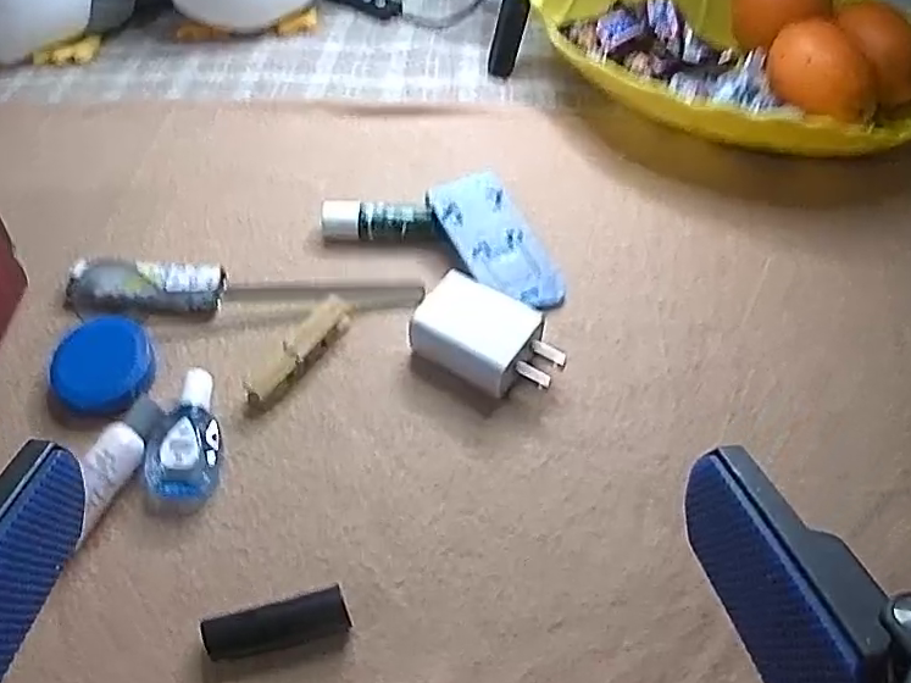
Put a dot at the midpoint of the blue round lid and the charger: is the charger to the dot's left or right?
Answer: Right
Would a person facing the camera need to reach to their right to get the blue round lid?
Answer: Yes
